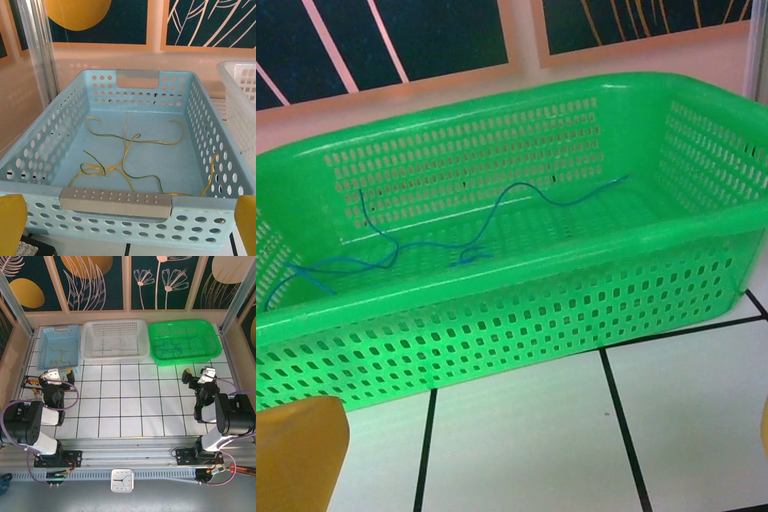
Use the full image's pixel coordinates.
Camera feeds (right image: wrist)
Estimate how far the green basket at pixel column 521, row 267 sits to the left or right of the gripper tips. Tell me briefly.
My estimate is 10 mm left.
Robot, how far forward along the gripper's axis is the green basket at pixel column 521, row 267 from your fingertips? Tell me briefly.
Close to 75 mm.
